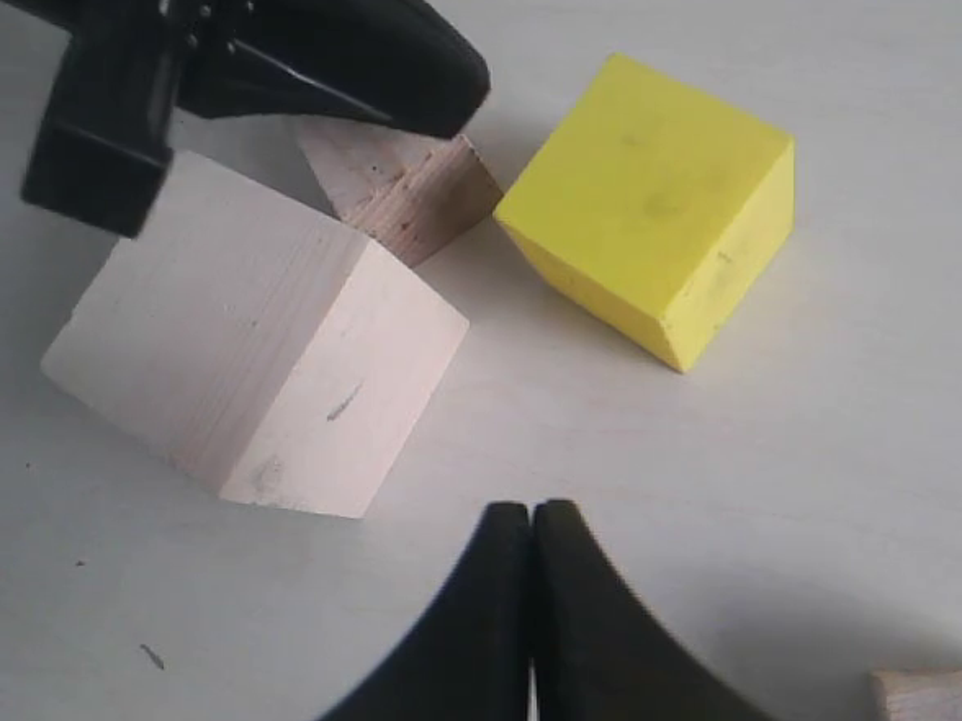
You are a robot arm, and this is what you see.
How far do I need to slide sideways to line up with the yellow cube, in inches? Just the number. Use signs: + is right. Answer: +1.4
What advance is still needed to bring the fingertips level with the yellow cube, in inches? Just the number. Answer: 4.5
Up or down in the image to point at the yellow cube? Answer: up
